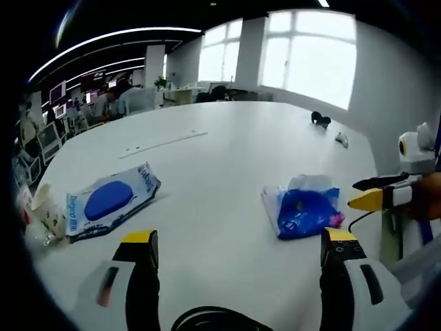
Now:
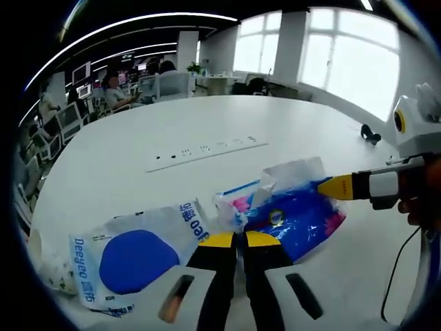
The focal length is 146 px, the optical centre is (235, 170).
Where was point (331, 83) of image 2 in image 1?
[290, 82]
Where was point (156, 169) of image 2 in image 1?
[125, 156]
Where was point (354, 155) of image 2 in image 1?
[292, 134]
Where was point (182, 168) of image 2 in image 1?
[143, 152]
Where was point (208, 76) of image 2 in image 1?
[174, 89]
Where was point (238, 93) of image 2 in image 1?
[200, 101]
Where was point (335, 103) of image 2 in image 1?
[295, 100]
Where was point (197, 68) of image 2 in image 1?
[164, 82]
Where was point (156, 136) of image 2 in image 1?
[126, 138]
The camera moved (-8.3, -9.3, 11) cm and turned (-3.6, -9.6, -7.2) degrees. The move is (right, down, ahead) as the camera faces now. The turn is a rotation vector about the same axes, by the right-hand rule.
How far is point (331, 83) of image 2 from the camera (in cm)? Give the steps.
Same point in image 1: (290, 82)
Lens distortion: too large to triangulate
Depth: about 164.7 cm
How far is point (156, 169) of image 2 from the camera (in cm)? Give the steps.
Same point in image 1: (125, 156)
Lens distortion: too large to triangulate
Depth: about 24.9 cm
